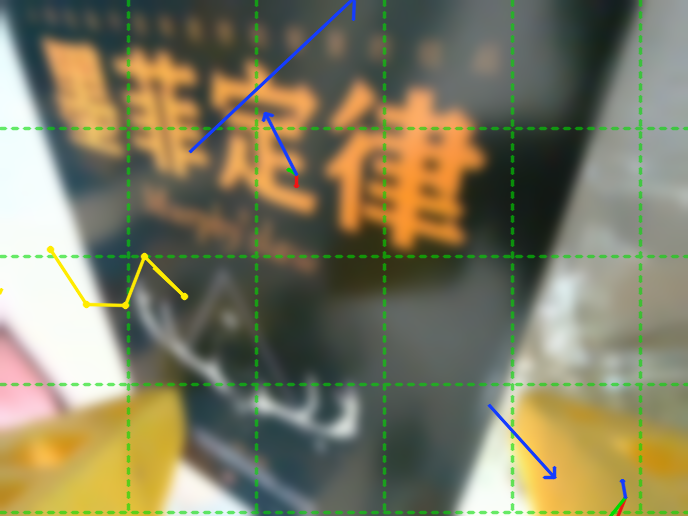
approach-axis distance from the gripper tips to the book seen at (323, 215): 21 mm
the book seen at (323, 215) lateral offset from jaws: left by 6 mm
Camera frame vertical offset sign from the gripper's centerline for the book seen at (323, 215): up
